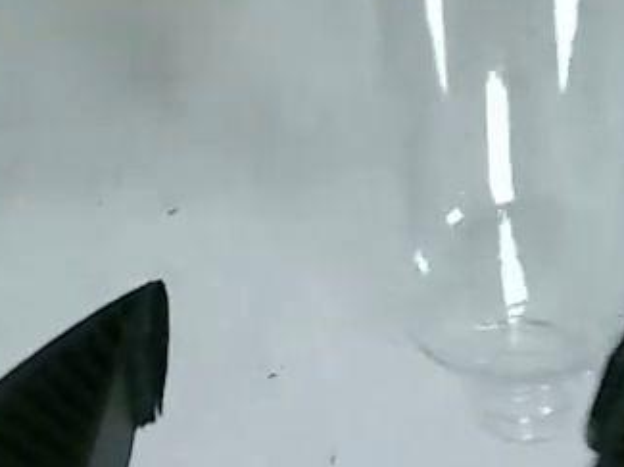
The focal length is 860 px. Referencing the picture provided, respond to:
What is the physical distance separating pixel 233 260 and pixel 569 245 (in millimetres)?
67

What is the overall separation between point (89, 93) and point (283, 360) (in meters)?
0.07

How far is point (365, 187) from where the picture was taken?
0.546 feet

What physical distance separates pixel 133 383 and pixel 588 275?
101mm

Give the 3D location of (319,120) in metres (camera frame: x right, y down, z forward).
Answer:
(0.001, -0.021, 0.160)

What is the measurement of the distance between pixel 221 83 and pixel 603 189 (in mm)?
77

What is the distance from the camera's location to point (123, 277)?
0.552ft

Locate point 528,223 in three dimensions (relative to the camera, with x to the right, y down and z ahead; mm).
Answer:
(42, -2, 174)

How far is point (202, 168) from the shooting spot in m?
0.16

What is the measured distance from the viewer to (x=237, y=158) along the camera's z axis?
16.1 cm

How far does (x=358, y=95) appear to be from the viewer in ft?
0.52

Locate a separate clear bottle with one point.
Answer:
(498, 52)

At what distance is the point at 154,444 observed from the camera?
7.30 inches

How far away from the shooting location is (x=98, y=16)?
147mm

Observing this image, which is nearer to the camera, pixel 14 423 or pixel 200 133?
pixel 14 423

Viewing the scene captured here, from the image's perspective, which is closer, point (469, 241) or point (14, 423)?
point (14, 423)

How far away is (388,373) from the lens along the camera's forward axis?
0.607 feet
